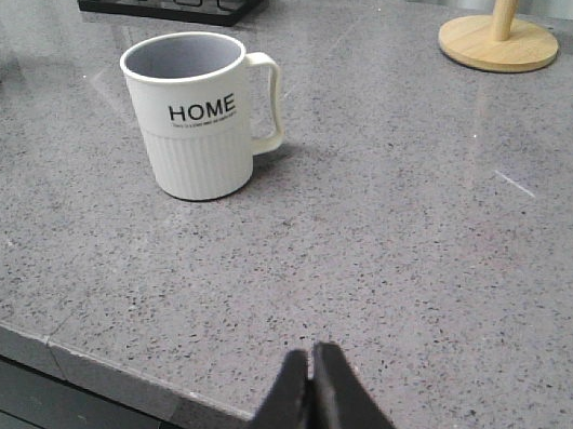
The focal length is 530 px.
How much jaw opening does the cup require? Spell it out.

eleven centimetres

